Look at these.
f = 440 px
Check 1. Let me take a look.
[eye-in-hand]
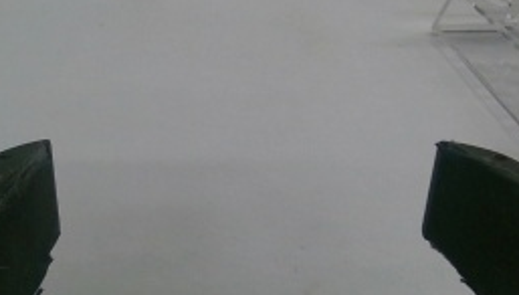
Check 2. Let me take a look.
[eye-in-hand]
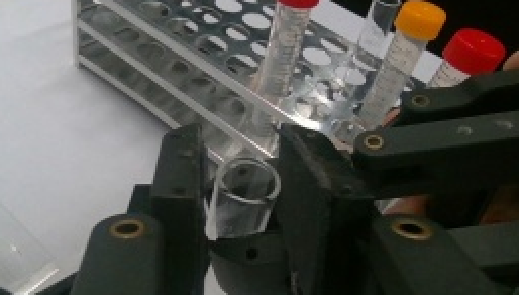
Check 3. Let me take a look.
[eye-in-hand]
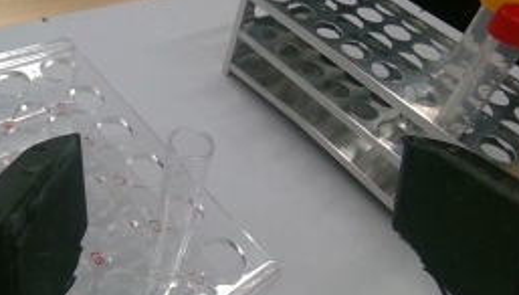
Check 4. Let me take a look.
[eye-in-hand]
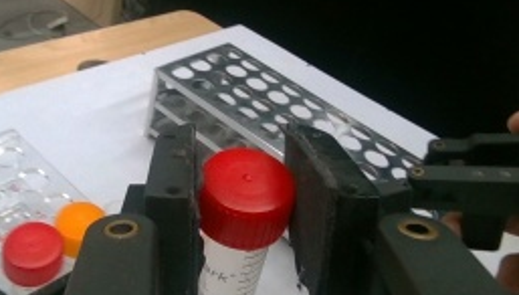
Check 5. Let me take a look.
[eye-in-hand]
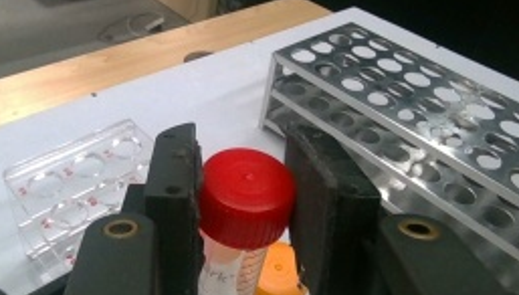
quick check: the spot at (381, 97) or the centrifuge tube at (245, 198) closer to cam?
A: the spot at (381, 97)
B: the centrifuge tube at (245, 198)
B
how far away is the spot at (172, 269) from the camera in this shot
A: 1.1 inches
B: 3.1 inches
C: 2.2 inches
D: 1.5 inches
B
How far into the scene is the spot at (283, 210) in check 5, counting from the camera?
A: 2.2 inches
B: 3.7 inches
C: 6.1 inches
B
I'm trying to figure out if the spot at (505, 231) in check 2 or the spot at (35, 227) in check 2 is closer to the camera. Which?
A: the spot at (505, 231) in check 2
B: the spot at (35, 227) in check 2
A
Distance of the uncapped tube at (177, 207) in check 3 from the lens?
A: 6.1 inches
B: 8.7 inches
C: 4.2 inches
A
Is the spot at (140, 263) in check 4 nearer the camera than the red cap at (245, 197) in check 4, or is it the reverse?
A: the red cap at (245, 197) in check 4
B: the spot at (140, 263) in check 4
B
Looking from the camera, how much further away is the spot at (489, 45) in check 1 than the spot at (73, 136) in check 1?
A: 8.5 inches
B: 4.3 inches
B
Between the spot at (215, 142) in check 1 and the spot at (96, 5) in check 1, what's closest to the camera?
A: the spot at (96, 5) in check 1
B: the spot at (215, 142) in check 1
B
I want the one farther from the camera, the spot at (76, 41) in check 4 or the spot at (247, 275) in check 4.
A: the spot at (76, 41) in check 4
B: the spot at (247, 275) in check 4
A
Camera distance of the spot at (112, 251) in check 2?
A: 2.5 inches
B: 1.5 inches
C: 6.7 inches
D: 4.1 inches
A
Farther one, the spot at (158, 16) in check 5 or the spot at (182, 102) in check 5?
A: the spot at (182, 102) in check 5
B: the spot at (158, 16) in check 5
B
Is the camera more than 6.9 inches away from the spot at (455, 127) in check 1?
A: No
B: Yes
B
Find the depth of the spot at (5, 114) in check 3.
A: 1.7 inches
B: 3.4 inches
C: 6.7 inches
C
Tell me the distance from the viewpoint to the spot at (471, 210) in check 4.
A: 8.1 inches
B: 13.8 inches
A
